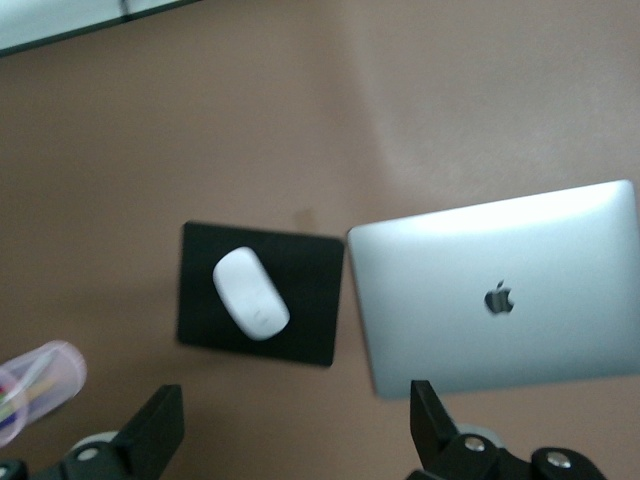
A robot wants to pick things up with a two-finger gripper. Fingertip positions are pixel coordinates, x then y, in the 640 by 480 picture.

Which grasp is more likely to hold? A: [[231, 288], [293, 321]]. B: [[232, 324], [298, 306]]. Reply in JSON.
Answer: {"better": "B", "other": "finger_hits_object"}

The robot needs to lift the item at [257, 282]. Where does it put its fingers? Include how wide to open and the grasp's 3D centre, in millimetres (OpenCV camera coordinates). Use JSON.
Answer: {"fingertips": [[227, 307], [278, 276]], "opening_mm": 78, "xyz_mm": [-86, 59, 476]}

